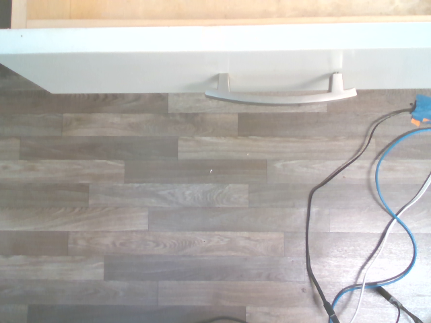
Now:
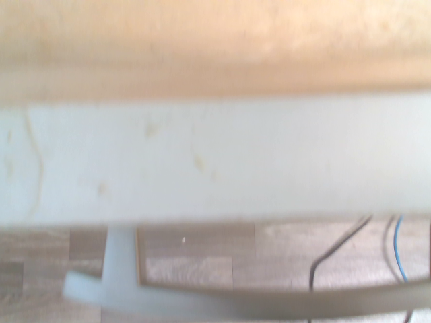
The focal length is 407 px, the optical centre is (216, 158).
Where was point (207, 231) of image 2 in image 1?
[230, 164]
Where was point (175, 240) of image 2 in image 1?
[205, 170]
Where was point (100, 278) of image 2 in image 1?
[217, 89]
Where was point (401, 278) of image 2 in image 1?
[381, 203]
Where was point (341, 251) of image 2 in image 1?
[334, 181]
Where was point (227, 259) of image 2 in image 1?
[245, 185]
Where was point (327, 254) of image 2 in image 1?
[323, 183]
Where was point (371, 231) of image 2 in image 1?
[358, 166]
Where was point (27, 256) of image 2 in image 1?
[92, 179]
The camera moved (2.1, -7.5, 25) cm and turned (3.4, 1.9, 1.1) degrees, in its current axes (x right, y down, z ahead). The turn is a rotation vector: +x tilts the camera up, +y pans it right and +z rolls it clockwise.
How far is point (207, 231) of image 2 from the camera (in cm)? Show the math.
Same point in image 1: (230, 164)
Lens distortion: small
Corrected for the turn = (230, 164) rotated by (-3.4, -1.9, -1.1) degrees = (217, 188)
Shift in y = 188 - 231 = -43 px
Pixels from centre = 188 - 158 = 30 px
Depth = (focal length * move down - pixels from centre * move ahead) / shift = (407 * (-7.5) - 30 * 25) / (-43) = (-3052.5 - 750) / (-43) = -3802.5 / (-43) = 88.4 cm
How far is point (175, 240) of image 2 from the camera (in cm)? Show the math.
Same point in image 1: (205, 170)
Lens distortion: small
Corrected for the turn = (205, 170) rotated by (-3.4, -1.9, -1.1) degrees = (192, 195)
Shift in y = 195 - 240 = -45 px
Pixels from centre = 195 - 158 = 37 px
Depth = (focal length * move down - pixels from centre * move ahead) / shift = (407 * (-7.5) - 37 * 25) / (-45) = (-3052.5 - 925) / (-45) = -3977.5 / (-45) = 88.4 cm
